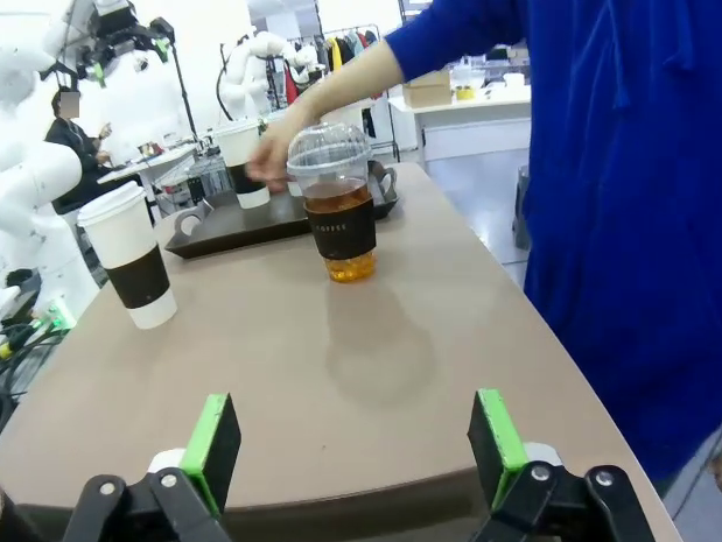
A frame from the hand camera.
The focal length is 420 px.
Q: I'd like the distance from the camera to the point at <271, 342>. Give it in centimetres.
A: Around 41.4 centimetres.
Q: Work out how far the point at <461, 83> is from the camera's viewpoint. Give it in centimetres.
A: The point at <461, 83> sits about 188.7 centimetres away.
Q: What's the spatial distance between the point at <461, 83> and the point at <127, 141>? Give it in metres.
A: I'd say 2.037 metres.
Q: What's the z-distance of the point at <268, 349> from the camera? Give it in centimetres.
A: It's 40.4 centimetres away.
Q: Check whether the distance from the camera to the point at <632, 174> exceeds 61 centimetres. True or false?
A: false
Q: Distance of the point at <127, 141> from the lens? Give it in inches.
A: I'd say 92.6 inches.
